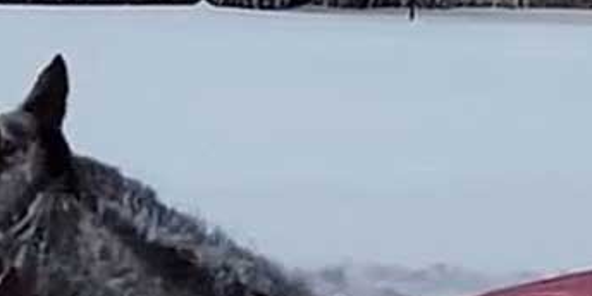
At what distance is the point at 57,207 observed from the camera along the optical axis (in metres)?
3.14

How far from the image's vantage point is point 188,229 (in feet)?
10.7

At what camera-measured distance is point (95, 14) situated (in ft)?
45.3

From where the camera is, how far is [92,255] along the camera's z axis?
315 centimetres

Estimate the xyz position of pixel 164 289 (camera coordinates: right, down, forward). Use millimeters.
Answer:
(-213, 229, 3152)

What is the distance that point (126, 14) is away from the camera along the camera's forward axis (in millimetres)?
13841

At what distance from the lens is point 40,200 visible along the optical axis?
123 inches

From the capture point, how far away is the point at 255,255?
3.37 meters

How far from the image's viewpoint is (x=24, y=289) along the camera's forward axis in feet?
10.2

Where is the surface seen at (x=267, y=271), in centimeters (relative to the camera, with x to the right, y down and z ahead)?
(-5, 21, 328)

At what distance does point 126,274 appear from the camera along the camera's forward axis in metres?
3.15
